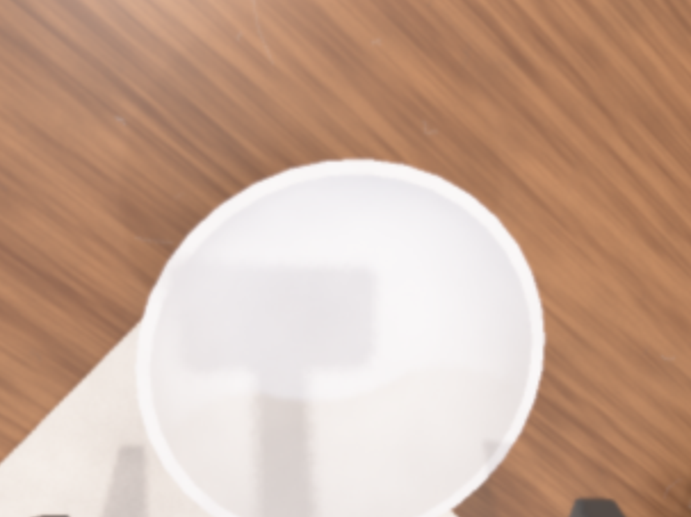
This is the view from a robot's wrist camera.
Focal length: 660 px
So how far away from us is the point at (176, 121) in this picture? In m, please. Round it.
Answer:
0.16 m
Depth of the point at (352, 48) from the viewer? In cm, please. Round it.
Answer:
17 cm
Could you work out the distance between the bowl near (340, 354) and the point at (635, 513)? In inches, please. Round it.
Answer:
5 in
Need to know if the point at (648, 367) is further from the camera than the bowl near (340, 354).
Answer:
yes
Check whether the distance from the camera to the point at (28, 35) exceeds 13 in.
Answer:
no
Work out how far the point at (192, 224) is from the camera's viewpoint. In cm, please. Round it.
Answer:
17 cm
